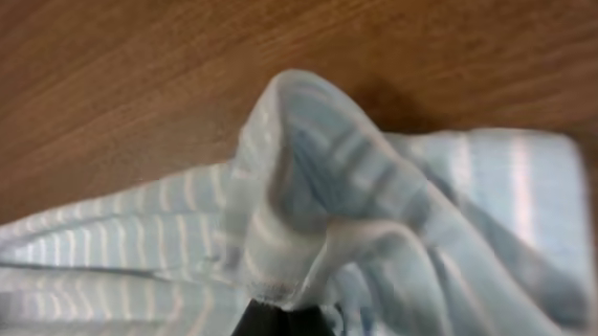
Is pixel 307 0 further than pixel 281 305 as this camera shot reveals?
Yes

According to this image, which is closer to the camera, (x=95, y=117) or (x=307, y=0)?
(x=307, y=0)

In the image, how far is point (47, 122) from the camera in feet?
0.518

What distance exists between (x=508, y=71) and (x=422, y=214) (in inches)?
1.60

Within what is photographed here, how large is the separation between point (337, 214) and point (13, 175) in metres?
0.173

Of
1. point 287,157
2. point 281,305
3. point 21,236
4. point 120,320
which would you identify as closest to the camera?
point 281,305

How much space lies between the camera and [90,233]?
0.450 ft

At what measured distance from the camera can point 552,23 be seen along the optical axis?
0.265 feet

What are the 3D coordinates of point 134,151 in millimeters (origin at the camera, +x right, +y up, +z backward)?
(-66, 7, -133)

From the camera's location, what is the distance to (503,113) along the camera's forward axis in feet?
0.275

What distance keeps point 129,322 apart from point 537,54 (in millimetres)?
155

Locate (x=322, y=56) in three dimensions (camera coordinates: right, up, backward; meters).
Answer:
(0.007, 0.034, -0.103)

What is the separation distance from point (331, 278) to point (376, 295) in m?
0.013

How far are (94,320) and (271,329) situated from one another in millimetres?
111

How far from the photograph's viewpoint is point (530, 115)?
82mm

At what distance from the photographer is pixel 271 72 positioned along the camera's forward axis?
11.0 centimetres

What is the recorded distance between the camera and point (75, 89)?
0.494 feet

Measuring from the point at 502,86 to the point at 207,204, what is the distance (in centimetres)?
9.1

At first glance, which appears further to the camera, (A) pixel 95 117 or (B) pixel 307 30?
(A) pixel 95 117

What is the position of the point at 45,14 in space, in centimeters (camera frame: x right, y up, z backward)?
(-12.6, 7.7, -16.3)

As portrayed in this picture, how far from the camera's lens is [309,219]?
3.69 inches

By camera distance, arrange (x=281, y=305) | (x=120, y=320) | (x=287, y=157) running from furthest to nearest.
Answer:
(x=120, y=320), (x=287, y=157), (x=281, y=305)

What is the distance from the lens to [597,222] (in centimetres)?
7.6
